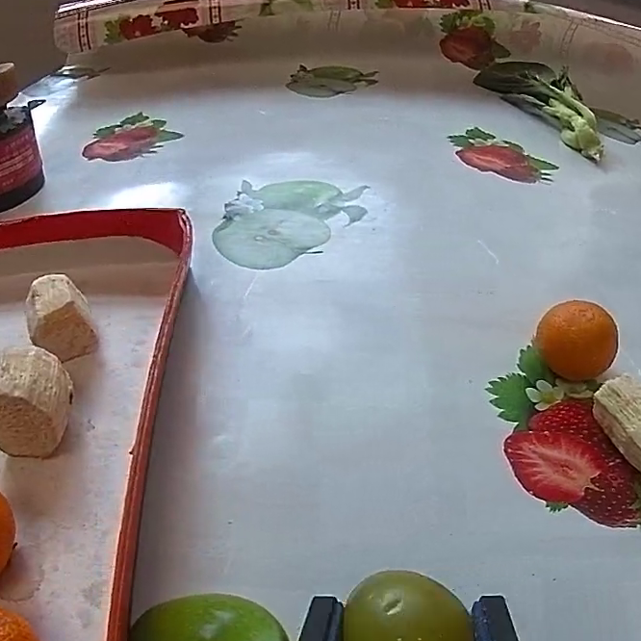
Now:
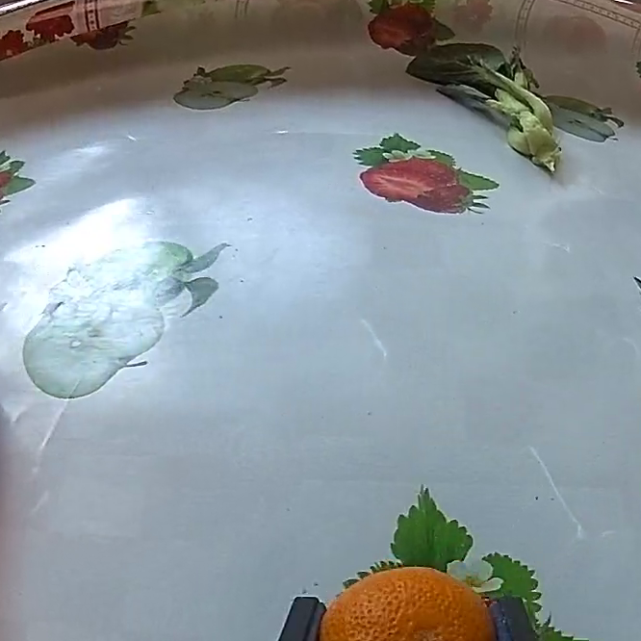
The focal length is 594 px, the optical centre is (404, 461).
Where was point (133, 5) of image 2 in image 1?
[252, 5]
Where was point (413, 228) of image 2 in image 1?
[500, 190]
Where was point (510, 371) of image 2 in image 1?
[581, 280]
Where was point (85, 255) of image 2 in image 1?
[248, 185]
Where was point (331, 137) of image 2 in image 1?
[424, 125]
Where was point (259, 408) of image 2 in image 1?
[412, 283]
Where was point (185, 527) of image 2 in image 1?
[370, 346]
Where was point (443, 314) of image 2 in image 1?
[530, 242]
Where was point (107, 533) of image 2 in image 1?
[309, 347]
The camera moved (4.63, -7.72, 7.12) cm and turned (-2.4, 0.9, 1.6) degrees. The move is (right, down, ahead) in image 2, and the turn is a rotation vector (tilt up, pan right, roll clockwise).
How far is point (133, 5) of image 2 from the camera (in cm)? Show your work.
In image 1: (252, 5)
Lens distortion: too large to triangulate
Depth ≈ 30.5 cm
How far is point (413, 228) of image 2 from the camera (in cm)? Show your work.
In image 1: (500, 190)
Lens distortion: too large to triangulate
Depth ≈ 26.6 cm
